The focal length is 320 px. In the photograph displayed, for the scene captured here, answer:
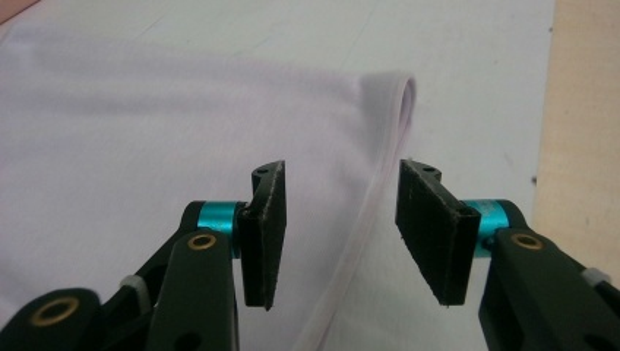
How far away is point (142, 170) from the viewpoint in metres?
0.196

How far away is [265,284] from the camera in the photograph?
7.6 centimetres

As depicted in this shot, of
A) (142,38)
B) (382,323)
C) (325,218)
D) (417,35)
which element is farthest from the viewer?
(142,38)

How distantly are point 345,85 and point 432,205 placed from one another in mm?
147

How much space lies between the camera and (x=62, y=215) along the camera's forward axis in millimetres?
186

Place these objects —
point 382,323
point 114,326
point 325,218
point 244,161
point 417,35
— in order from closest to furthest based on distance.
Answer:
point 114,326 < point 382,323 < point 325,218 < point 244,161 < point 417,35

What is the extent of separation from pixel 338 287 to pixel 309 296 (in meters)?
0.013

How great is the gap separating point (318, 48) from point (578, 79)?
0.174 meters

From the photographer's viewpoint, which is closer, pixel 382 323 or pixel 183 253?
pixel 183 253

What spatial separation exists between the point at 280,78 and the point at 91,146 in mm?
138

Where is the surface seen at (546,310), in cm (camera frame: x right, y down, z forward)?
(3.7, 2.1, 4.9)

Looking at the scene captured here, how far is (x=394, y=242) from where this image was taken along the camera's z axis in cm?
14.4

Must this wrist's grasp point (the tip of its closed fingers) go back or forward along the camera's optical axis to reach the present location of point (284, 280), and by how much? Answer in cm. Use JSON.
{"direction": "forward", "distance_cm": 2.9}

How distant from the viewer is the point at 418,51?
8.55 inches

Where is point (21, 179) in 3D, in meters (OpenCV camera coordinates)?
(-0.192, 0.003, 0.210)

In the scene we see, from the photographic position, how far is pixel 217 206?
0.274 feet

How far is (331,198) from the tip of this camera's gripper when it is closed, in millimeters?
50

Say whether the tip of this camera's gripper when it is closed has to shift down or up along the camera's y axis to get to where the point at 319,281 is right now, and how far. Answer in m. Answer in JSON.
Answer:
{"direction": "down", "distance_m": 0.040}

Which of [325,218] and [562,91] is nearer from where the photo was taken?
[325,218]

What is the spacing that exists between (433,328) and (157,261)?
0.105m

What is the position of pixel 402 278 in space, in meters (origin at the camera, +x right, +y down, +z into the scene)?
(0.039, 0.044, 0.134)

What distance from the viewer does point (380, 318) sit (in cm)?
12.7

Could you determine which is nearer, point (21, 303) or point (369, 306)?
point (369, 306)

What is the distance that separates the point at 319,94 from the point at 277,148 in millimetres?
50

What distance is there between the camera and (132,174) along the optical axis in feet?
0.640

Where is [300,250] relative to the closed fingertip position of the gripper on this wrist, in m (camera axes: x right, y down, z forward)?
(-0.013, 0.029, 0.036)

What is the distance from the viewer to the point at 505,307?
64 mm
